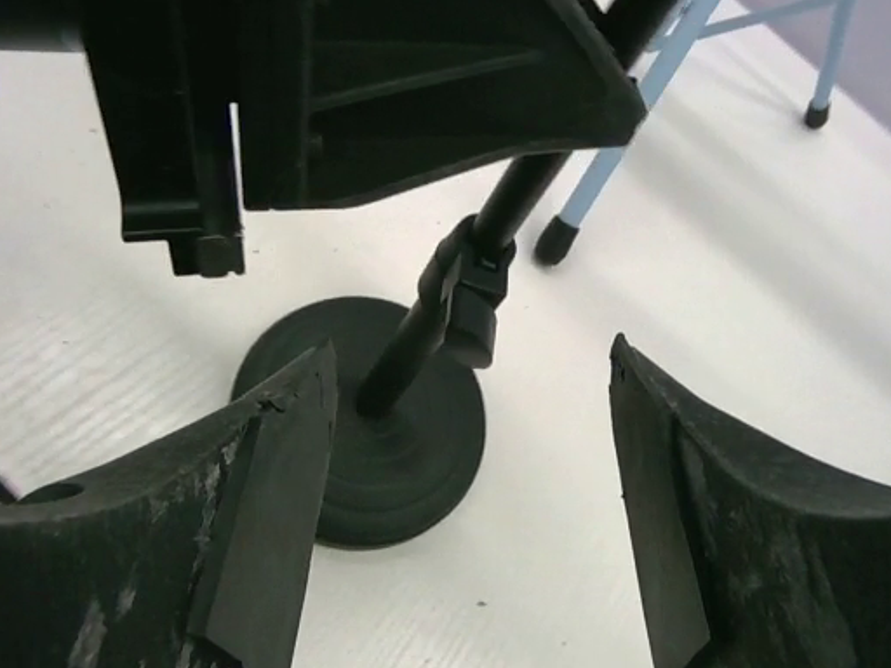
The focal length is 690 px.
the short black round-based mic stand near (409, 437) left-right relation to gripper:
left
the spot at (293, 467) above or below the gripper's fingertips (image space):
below
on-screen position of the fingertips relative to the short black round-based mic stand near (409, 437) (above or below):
above
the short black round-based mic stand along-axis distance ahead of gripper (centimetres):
5.9
